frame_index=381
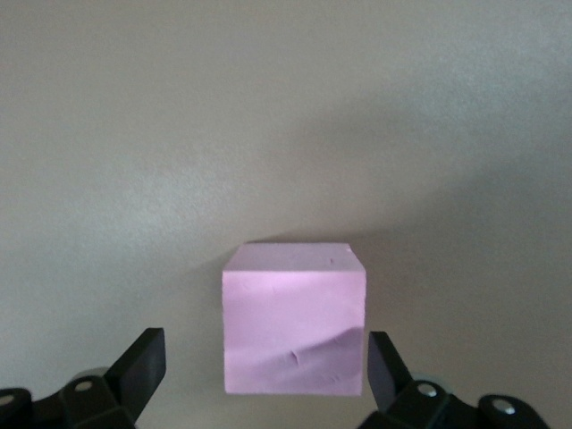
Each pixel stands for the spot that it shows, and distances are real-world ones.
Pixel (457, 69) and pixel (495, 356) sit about 6.8 in from each other.
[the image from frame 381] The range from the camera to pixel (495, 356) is 8.4 in.
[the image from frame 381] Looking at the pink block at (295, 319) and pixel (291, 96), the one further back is pixel (291, 96).
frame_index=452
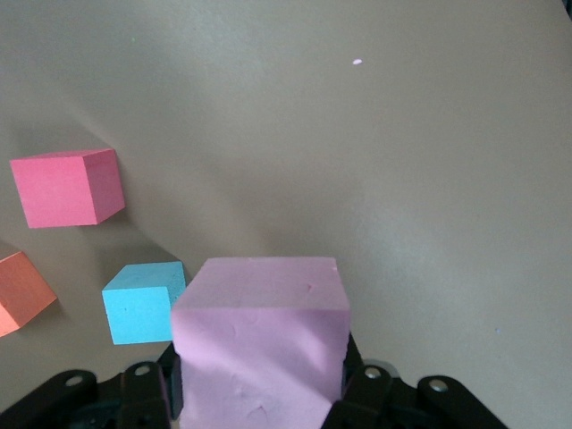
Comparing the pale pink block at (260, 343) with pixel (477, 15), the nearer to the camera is the pale pink block at (260, 343).
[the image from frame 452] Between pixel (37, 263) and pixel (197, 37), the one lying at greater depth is pixel (37, 263).
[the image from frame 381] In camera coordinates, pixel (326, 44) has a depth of 7.6 in.
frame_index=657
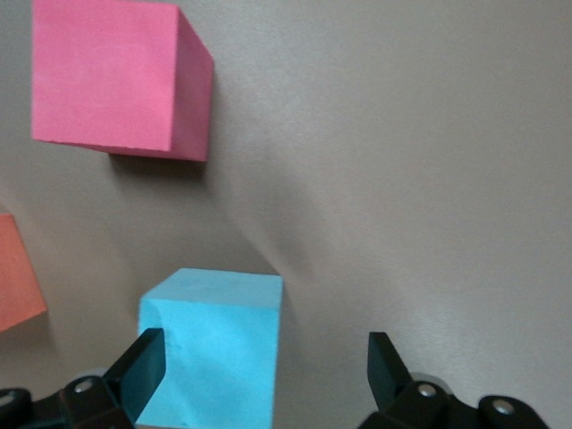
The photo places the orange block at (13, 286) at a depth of 7.6 in.
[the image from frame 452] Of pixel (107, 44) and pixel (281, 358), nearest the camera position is pixel (281, 358).
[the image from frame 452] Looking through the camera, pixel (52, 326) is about 15.3 in away.
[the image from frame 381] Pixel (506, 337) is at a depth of 8.3 in.
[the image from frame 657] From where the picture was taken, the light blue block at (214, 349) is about 6.0 in away.
